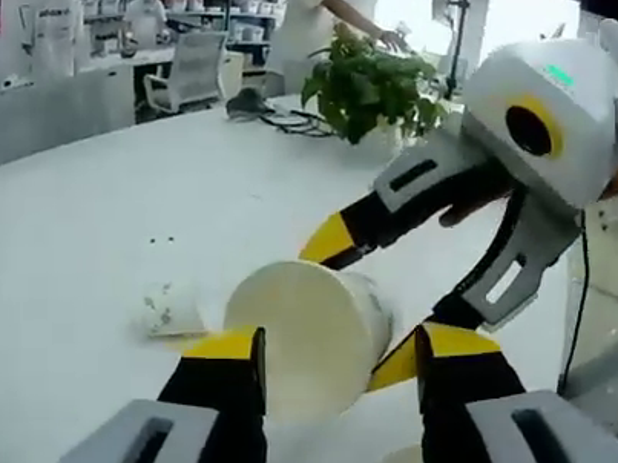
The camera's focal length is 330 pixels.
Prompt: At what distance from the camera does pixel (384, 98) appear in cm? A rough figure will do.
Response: 69 centimeters

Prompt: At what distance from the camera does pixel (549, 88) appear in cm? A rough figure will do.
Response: 8 centimeters

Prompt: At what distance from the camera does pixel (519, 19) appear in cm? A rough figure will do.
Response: 349 centimeters

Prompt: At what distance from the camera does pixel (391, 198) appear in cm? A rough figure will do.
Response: 16 centimeters

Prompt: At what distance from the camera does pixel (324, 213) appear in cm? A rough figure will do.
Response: 61 centimeters

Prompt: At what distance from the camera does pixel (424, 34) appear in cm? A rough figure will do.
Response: 418 centimeters

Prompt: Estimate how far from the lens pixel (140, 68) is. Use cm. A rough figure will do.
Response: 227 centimeters

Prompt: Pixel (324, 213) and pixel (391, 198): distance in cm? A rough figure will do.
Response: 45 centimeters

